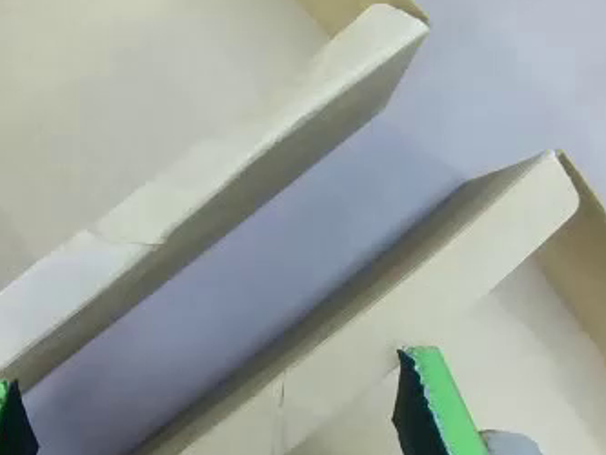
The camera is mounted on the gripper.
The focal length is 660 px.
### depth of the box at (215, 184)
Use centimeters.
The camera is 15.3 cm from the box at (215, 184).

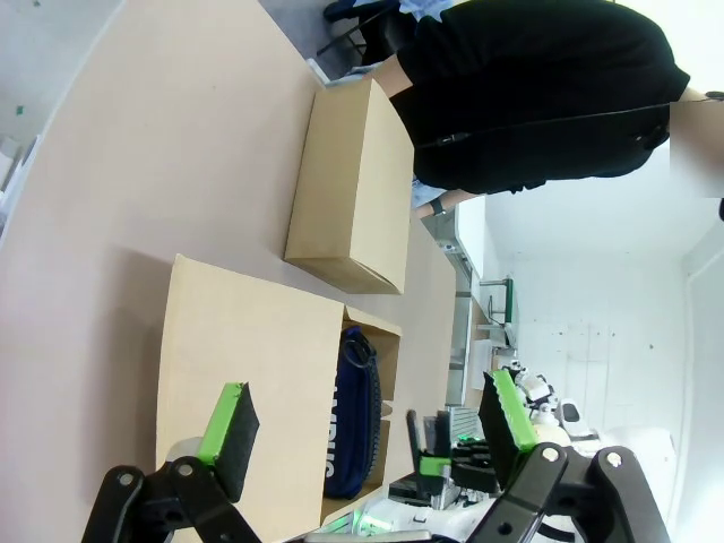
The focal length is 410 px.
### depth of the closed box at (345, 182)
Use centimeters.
The camera is 44.5 cm from the closed box at (345, 182).

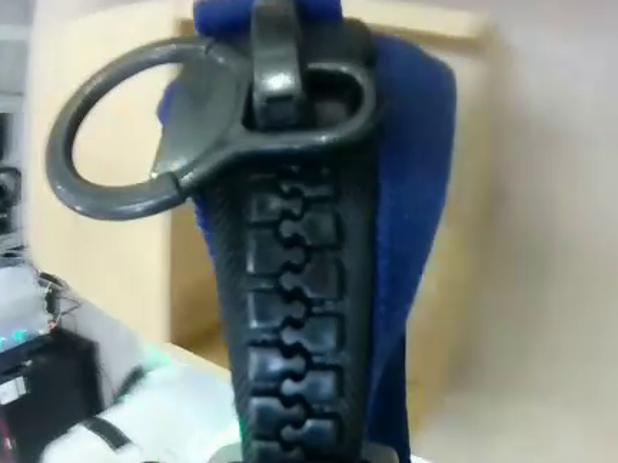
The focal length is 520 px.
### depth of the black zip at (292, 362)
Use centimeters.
The camera is 7.2 cm from the black zip at (292, 362).

